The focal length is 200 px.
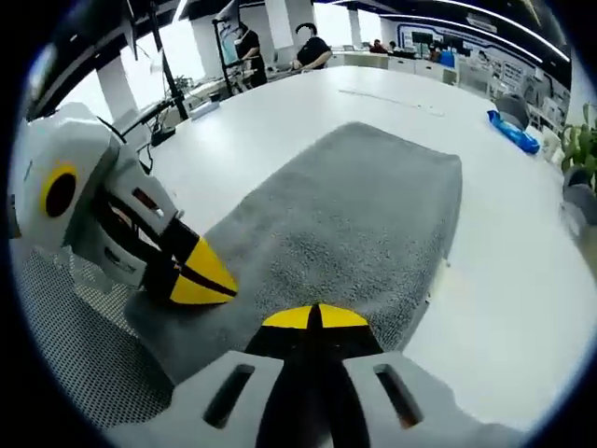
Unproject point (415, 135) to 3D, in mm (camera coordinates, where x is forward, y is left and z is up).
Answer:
(259, -169, 129)

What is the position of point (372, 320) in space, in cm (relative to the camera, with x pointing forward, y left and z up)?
(10.7, -4.0, -6.5)

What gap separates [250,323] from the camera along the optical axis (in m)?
0.116

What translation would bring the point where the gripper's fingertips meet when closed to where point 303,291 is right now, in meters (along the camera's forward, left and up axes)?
(0.001, 0.015, 0.004)

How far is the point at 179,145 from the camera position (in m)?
0.392

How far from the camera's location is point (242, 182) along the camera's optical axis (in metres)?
0.231

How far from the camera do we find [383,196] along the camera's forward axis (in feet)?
0.579

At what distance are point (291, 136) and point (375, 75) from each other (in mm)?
682

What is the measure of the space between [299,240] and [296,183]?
72 millimetres

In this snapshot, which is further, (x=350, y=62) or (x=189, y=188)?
(x=350, y=62)

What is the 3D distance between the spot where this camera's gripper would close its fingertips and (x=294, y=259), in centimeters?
3.7

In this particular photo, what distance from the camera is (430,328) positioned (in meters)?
0.101

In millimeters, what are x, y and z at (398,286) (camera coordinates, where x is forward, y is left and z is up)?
(120, -62, -47)

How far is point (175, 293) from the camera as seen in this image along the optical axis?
102 mm

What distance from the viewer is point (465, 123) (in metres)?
0.296

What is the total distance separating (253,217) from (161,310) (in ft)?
0.421

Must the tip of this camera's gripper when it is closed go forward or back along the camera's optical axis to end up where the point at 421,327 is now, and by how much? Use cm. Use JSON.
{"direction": "back", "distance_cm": 2.4}

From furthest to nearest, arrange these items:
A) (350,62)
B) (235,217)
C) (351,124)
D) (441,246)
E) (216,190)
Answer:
1. (350,62)
2. (351,124)
3. (216,190)
4. (235,217)
5. (441,246)

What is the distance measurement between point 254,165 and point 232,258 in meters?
0.144

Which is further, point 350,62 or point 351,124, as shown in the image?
point 350,62

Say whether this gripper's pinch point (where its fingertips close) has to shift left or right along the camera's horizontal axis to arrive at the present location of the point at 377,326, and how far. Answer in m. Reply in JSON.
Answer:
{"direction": "right", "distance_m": 0.032}

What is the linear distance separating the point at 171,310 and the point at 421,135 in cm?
39.1

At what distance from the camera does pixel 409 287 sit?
0.386ft

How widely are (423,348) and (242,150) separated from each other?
32.9 cm

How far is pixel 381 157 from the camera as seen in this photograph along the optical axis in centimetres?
21.9

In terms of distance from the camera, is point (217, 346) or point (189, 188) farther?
point (189, 188)

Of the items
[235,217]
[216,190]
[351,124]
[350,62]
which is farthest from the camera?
[350,62]
